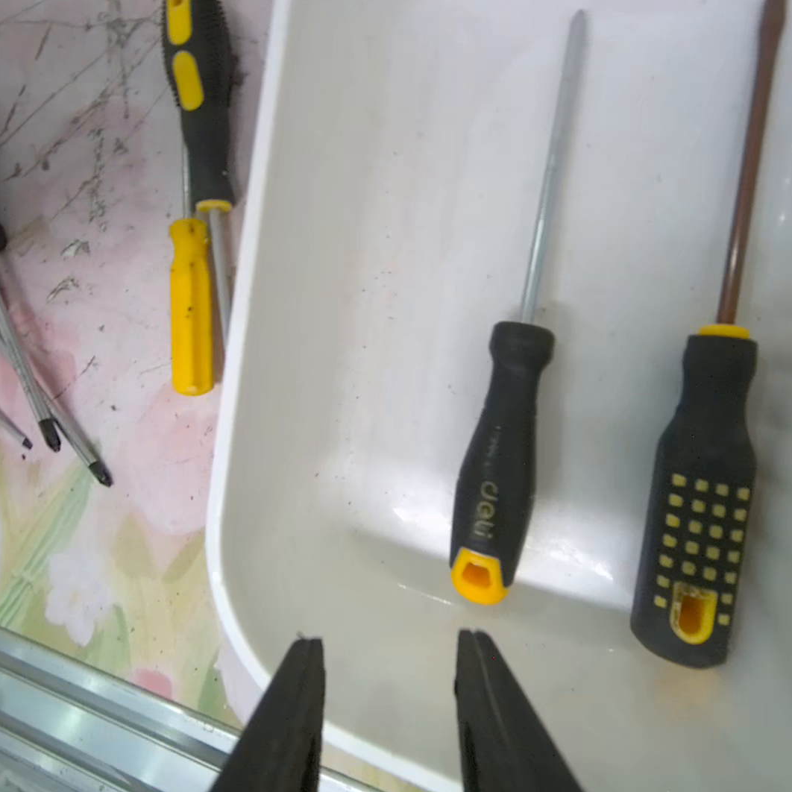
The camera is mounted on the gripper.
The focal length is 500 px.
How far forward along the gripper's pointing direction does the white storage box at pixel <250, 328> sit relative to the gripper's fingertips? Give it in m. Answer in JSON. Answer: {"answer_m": 0.071}
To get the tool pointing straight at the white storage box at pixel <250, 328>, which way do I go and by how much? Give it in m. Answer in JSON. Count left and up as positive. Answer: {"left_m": 0.039, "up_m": 0.035}
